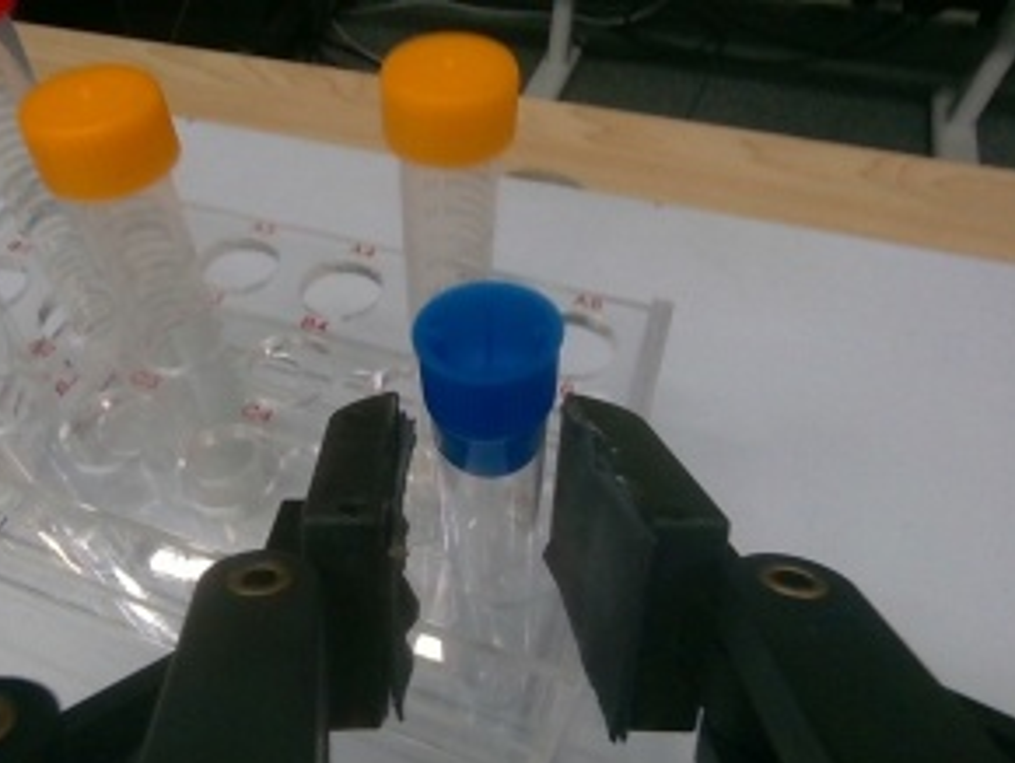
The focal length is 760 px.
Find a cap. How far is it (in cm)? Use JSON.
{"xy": [484, 330], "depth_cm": 6.8}
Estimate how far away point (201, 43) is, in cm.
143.3
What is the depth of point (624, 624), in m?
0.077
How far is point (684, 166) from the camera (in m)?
0.336
